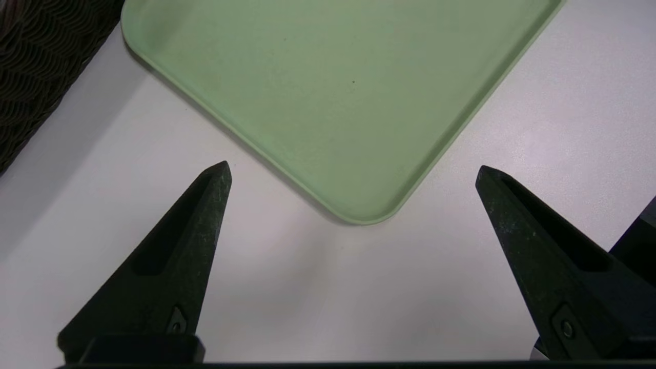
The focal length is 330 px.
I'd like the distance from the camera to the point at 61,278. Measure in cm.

Approximately 27.0 centimeters.

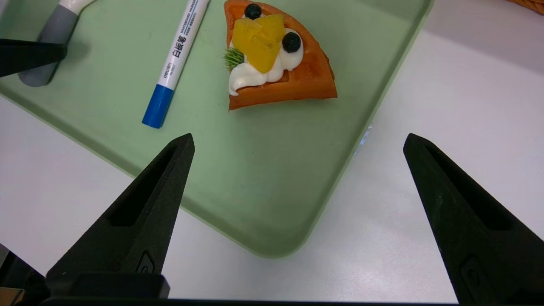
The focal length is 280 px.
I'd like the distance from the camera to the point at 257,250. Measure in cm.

Approximately 23.7 centimeters.

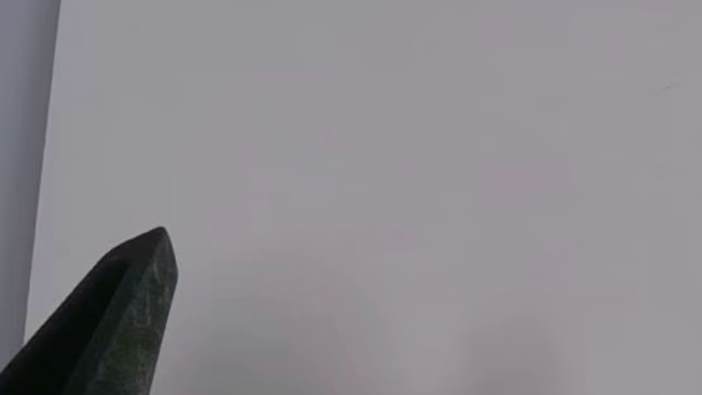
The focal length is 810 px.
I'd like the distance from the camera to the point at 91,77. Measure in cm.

Approximately 40.9 centimeters.

